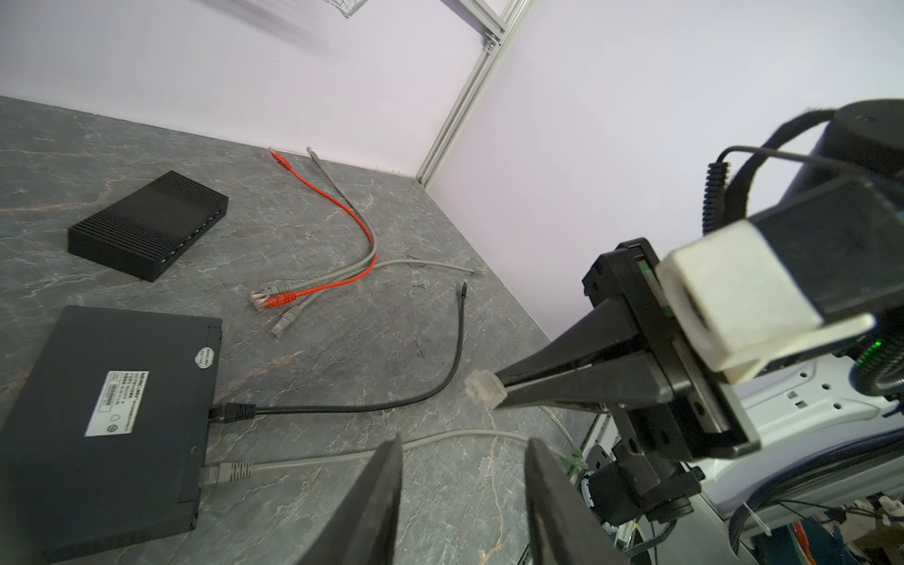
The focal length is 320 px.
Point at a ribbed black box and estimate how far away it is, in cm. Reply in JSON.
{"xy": [136, 236], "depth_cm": 31.1}
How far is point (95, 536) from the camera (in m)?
0.18
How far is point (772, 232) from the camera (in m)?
0.08
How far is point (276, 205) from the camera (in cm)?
49.7
